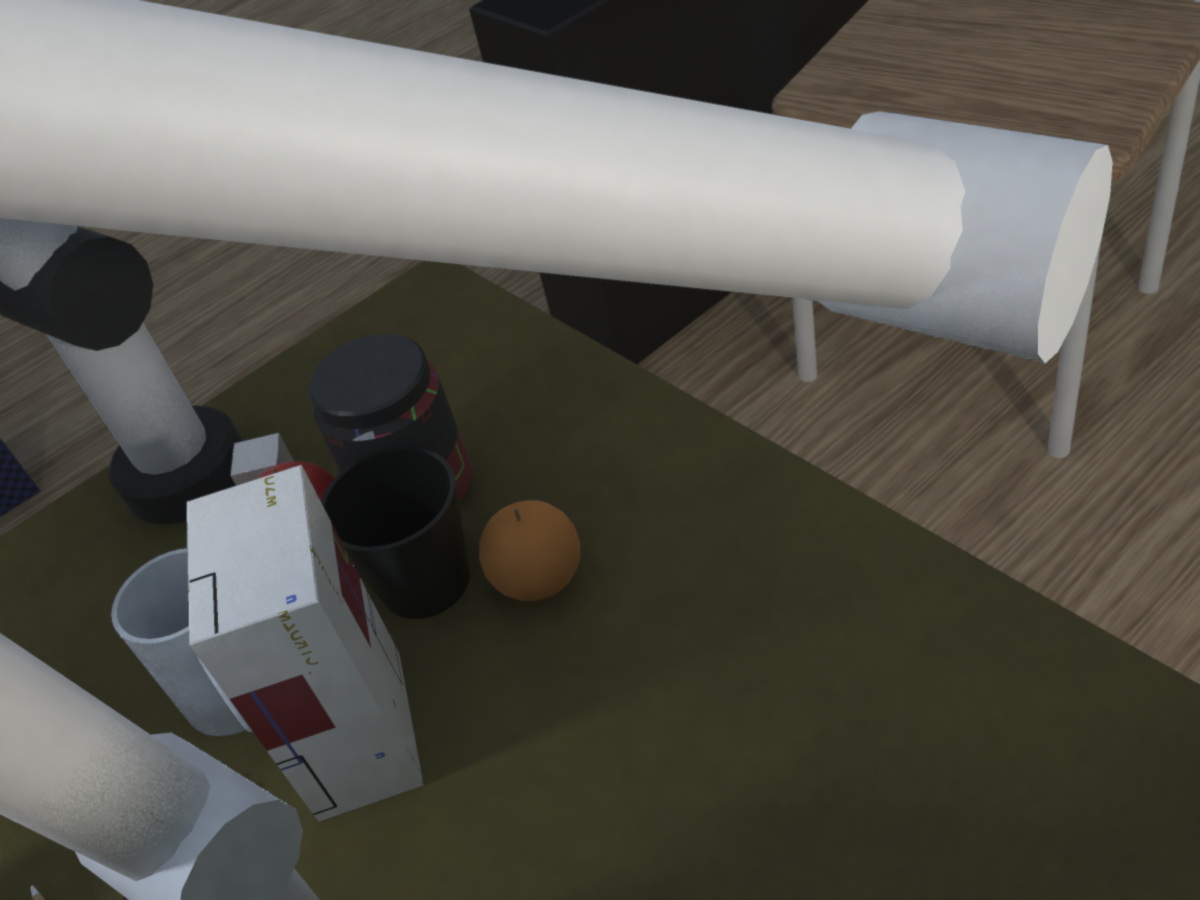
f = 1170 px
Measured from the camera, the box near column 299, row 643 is 54.2 cm away.
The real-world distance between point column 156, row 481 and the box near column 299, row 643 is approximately 32.6 cm.
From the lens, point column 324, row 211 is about 22.9 cm away.
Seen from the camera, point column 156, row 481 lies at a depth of 81.2 cm.
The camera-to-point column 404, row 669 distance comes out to 70.3 cm.
